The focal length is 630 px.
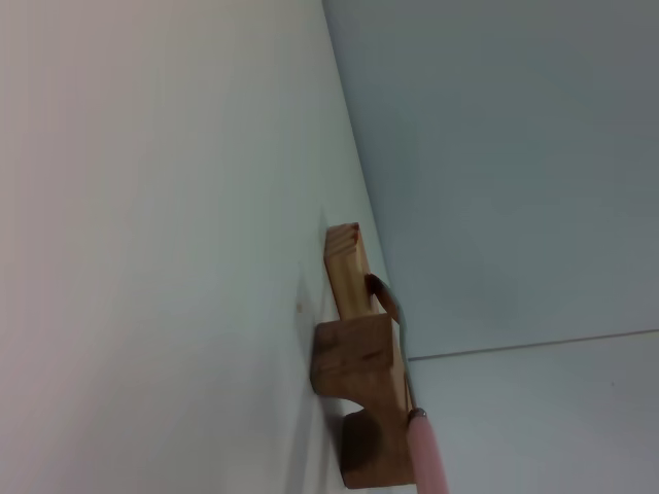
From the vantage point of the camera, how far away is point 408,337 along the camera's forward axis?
0.635m

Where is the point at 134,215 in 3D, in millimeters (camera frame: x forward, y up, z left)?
(111, 6, 33)

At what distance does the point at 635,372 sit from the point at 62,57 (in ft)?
2.186

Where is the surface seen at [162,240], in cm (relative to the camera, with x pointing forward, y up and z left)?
(12.0, 0.2, 3.1)

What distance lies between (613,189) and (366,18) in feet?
0.806

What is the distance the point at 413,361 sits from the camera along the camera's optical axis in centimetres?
65.6

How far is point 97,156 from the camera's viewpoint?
10.3 cm

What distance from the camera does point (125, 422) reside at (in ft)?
0.318

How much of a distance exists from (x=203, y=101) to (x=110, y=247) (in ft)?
0.222

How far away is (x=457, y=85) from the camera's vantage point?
473mm

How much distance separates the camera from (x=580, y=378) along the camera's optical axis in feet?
2.134

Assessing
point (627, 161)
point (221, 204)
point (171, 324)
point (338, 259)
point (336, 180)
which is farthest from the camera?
point (627, 161)

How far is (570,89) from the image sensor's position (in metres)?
0.469

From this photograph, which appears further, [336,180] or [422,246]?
[422,246]

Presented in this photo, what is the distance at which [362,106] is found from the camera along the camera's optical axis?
48.6 cm

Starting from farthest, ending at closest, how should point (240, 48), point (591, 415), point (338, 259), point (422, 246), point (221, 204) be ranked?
point (591, 415) > point (422, 246) > point (338, 259) > point (240, 48) > point (221, 204)

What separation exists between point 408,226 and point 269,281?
14.85 inches

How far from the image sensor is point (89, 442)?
3.44 inches

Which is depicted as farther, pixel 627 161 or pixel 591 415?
pixel 591 415

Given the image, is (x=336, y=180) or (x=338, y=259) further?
(x=336, y=180)

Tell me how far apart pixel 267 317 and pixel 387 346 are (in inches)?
2.13

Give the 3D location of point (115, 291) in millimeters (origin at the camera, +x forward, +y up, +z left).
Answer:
(101, -7, 33)

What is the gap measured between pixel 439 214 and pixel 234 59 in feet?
1.217
